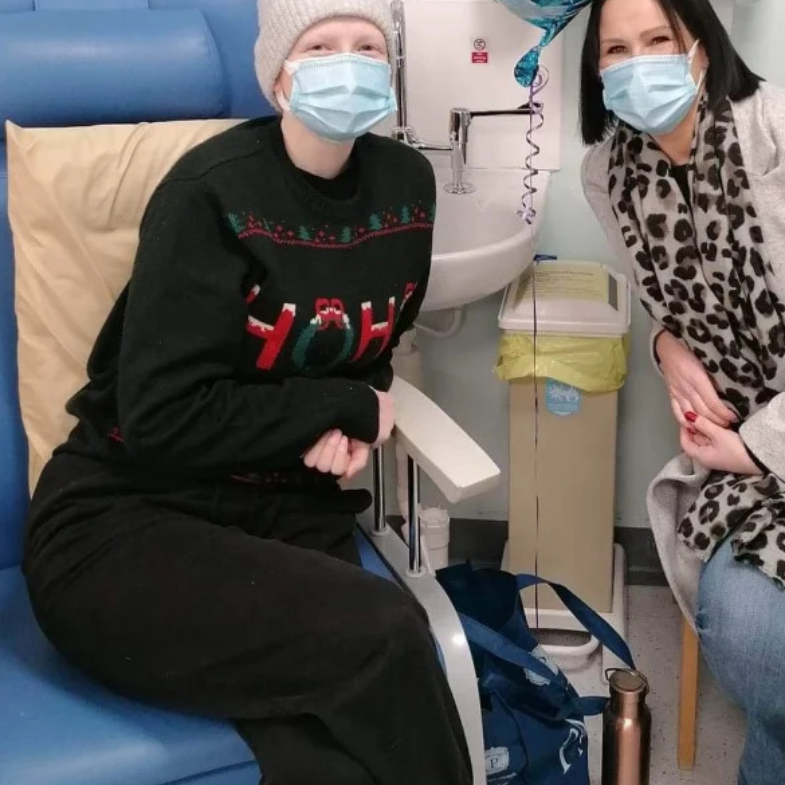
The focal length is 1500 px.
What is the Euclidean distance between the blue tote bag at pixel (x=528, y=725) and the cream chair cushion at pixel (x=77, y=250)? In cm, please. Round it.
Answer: Approx. 91 centimeters
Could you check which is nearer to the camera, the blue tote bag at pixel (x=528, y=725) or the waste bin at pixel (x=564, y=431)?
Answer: The blue tote bag
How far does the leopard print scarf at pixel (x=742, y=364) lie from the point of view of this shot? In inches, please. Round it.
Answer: Approx. 84 inches
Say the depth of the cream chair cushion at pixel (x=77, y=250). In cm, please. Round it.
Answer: Approx. 196 centimeters
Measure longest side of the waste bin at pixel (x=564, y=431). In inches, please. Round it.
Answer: Approx. 25 inches
